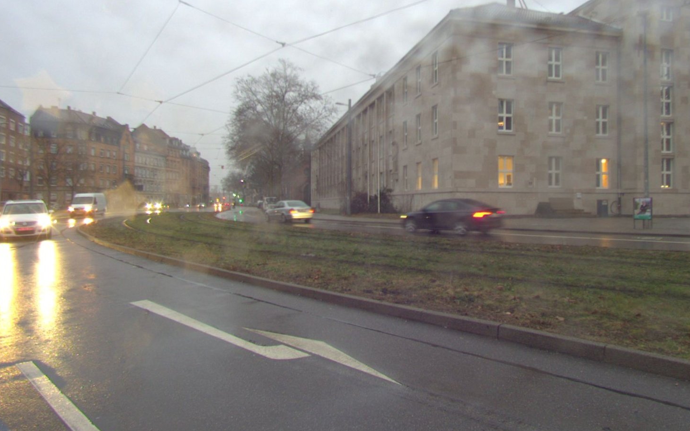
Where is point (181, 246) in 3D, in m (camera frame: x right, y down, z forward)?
(-5.12, 0.93, 15.21)

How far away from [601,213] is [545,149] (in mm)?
5286

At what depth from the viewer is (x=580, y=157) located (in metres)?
30.3

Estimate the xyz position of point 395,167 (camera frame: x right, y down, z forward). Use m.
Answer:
(4.28, -3.92, 39.82)

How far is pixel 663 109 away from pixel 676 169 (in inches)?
153

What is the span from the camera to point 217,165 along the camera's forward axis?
60.3 m

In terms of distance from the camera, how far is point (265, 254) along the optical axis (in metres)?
12.4

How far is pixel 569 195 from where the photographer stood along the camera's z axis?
3033 centimetres

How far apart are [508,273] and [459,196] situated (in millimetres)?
20584

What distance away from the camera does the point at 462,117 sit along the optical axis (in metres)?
28.7

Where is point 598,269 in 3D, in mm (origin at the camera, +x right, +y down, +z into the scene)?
(4945, 1023, 9074)

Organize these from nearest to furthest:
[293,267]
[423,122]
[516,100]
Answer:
1. [293,267]
2. [516,100]
3. [423,122]

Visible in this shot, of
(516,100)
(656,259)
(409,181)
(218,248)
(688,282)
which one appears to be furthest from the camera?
(409,181)

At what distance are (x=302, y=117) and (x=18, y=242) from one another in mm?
41564

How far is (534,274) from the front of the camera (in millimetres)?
8505

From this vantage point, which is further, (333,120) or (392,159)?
(333,120)

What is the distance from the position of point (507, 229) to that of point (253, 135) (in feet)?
119

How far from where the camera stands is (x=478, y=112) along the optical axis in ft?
94.5

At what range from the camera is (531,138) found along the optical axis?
97.5 ft

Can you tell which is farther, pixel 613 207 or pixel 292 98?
pixel 292 98

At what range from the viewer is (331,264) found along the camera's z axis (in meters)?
10.1

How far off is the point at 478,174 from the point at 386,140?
1590cm

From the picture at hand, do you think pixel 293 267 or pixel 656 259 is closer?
pixel 293 267
